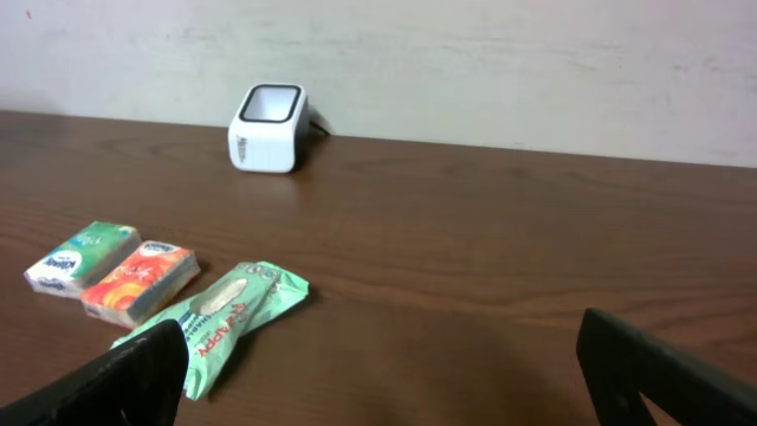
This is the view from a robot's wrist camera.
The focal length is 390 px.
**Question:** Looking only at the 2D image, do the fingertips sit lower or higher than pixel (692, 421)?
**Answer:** higher

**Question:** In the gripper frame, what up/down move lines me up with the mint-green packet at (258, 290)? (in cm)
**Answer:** down by 10.5 cm

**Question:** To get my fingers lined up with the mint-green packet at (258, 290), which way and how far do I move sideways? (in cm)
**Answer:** left by 9.0 cm

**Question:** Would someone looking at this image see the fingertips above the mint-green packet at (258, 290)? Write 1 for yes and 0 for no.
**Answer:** 0

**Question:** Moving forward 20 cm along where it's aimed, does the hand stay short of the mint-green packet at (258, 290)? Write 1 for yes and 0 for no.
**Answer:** 0

